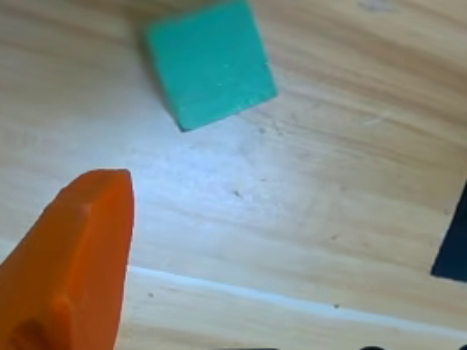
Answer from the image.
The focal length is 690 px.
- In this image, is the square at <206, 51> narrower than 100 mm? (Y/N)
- Y
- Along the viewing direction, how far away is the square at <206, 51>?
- 256 mm
